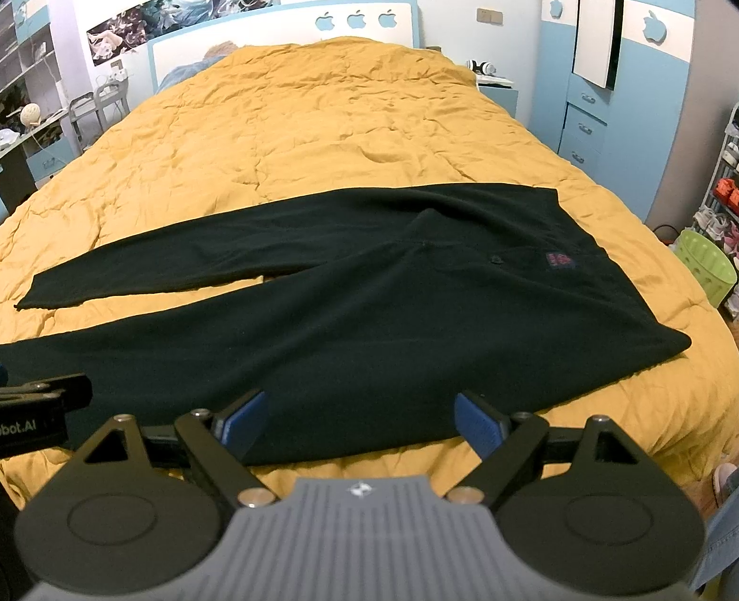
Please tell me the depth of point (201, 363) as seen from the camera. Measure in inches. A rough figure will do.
Close to 12 in.
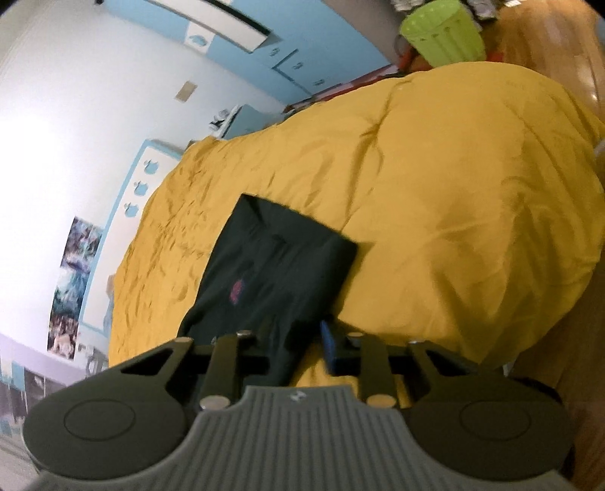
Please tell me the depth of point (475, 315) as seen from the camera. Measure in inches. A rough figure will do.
Close to 5 in.
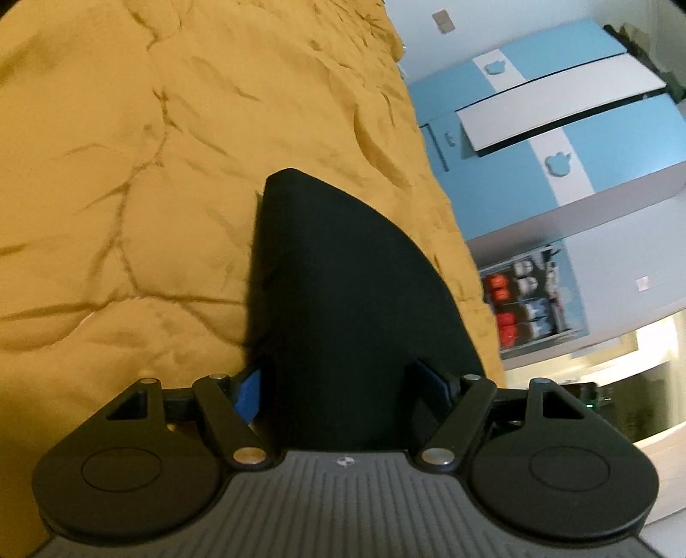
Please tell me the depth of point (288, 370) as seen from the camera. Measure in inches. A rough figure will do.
Close to 4 in.
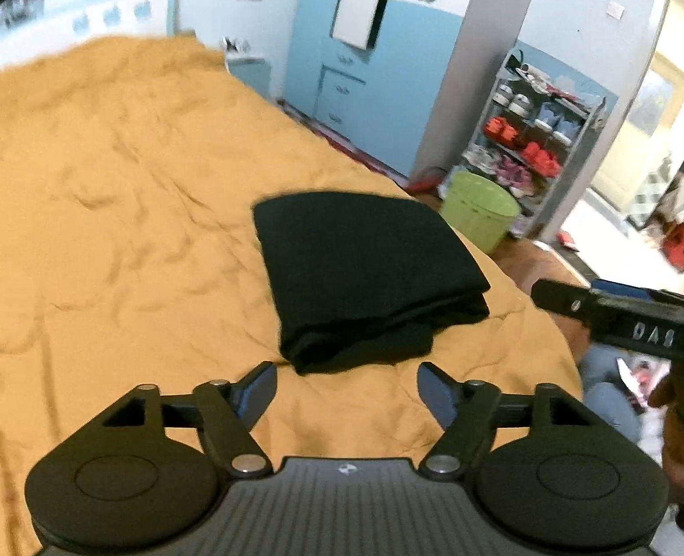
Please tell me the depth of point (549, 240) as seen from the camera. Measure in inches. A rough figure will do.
Close to 68 in.
